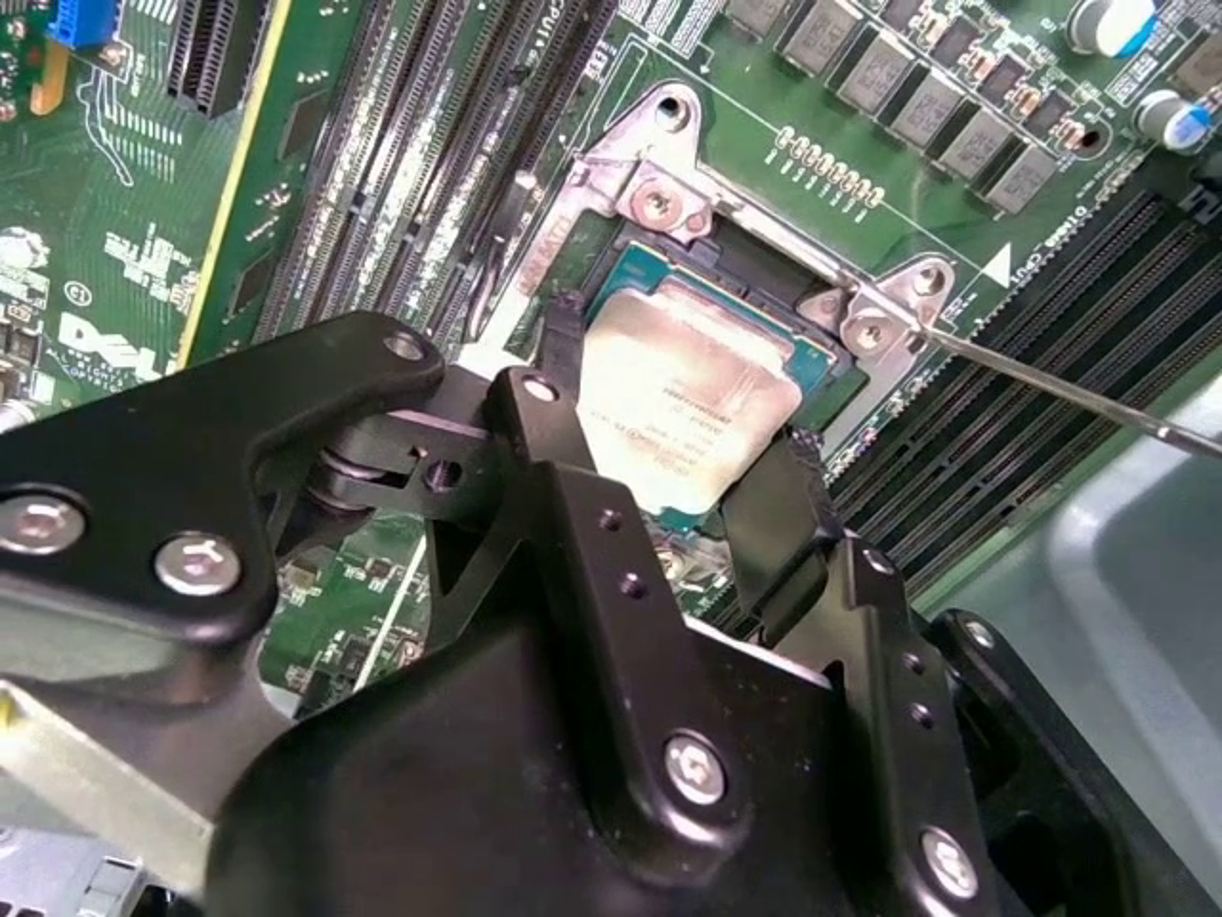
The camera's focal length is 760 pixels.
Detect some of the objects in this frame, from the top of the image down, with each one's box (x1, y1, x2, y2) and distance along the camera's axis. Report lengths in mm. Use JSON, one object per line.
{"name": "green circuit board", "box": [0, 0, 1222, 697], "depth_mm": 140}
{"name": "metal CPU socket bracket", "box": [483, 82, 955, 451], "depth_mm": 125}
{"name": "silver cylindrical capacitor", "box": [1136, 90, 1212, 153], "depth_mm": 115}

